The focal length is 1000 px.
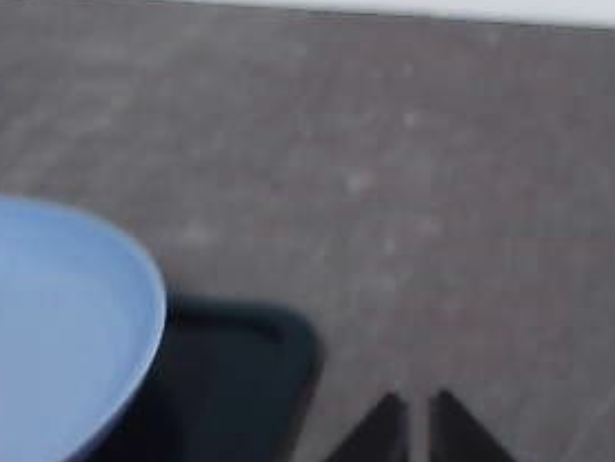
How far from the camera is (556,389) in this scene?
0.35 meters

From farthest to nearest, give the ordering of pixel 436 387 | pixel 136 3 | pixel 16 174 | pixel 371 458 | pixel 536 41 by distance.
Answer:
pixel 136 3 → pixel 536 41 → pixel 16 174 → pixel 436 387 → pixel 371 458

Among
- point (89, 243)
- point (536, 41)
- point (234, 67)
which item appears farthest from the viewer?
point (536, 41)

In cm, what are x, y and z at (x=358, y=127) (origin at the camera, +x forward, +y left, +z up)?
(55.0, -2.8, 5.7)

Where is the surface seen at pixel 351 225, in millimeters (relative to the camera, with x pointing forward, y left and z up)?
(458, -20, 3)

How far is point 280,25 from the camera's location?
0.71 metres

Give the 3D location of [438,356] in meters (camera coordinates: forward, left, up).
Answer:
(0.371, -0.049, -0.047)

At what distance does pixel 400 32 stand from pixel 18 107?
0.26 meters

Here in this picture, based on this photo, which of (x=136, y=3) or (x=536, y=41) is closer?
(x=536, y=41)

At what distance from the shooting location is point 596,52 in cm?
65.8

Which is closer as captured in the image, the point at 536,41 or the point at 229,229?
the point at 229,229

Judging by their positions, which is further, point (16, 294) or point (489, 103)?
point (489, 103)

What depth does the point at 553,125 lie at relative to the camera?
21.64 inches

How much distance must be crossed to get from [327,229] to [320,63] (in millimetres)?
213

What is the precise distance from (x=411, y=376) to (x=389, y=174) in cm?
16.0

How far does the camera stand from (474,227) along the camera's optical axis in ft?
1.49

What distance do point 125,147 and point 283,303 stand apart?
171 millimetres

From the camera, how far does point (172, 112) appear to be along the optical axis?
0.57 metres

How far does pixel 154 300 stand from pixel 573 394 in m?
0.15

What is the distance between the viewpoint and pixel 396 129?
1.803ft

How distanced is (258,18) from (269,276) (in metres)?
0.34

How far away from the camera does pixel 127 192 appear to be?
49.1 cm

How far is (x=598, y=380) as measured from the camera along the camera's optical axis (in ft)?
1.17
